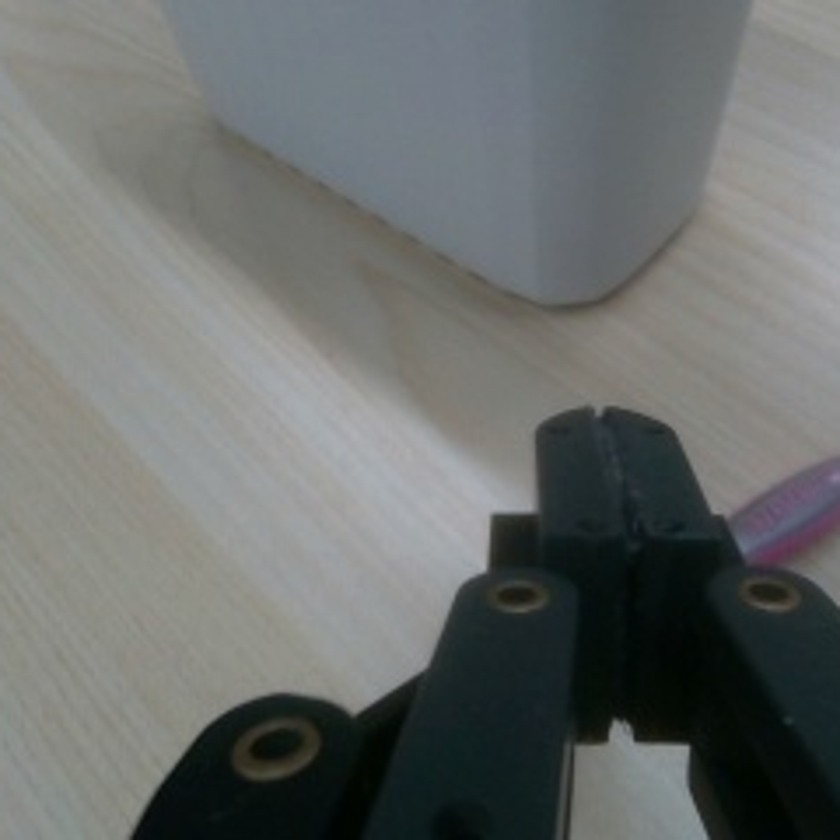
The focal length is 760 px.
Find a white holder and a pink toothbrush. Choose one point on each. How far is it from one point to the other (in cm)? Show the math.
White holder: pixel (505, 120), depth ≈ 14.2 cm
Pink toothbrush: pixel (820, 498), depth ≈ 15.1 cm
Gap in the image plane ≈ 9.5 cm
Depth gap = 15.1 - 14.2 = 0.9 cm
Distance = sqrt(gap in the image plane^2 + depth gap^2) = sqrt(9.5^2 + 0.9^2) = 9.5 cm
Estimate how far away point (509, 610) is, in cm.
6.9
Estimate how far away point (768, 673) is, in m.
0.061
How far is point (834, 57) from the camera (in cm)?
24.2
